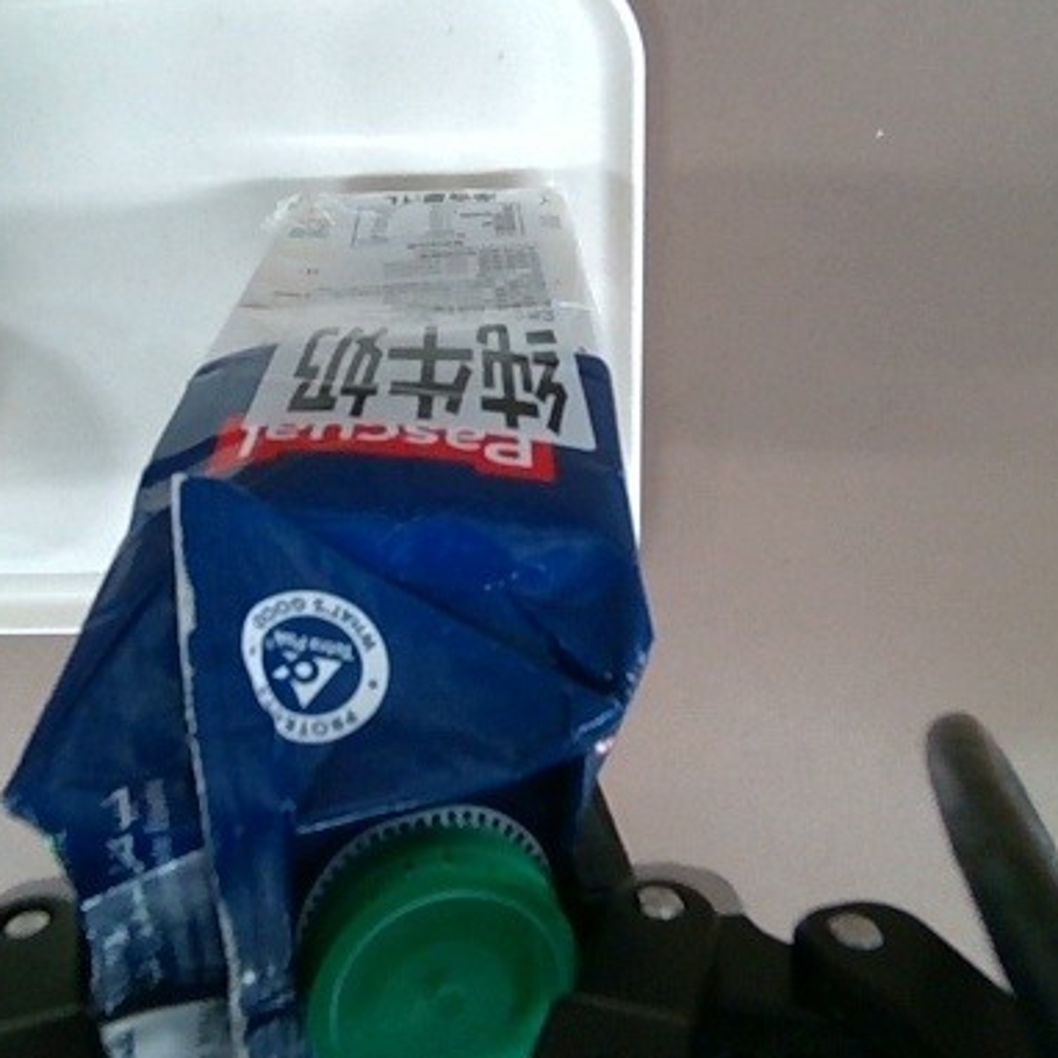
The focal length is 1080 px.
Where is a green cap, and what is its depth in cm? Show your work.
Pixel: (436, 959)
Opposite edges: (300, 948), (574, 948)
Size in pixels = 574 - 300 = 274 px
Physical size ≈ 2.9 cm
Distance from the camera = focal length * physical size / size in pixels = 1080 * 2.9 / 274 = 11.4 cm
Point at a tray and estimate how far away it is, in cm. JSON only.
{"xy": [42, 170], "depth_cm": 30.2}
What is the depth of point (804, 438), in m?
0.340
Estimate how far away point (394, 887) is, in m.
0.110
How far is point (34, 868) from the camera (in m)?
0.483
